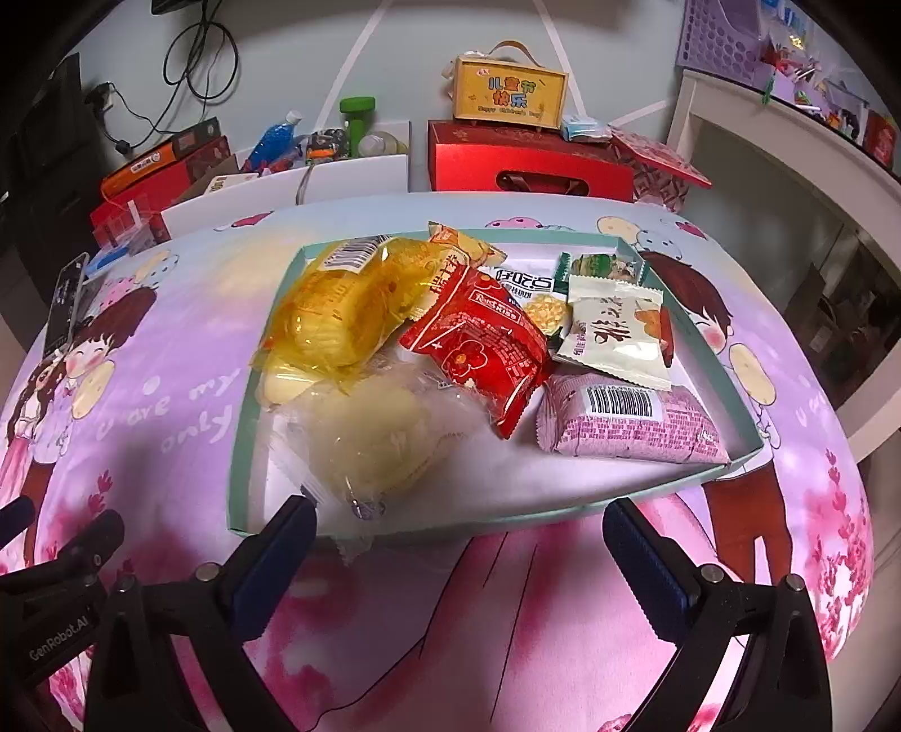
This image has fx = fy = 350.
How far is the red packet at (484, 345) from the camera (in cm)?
17.8
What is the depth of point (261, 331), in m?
0.23
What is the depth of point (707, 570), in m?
0.06
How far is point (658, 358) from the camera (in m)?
0.16
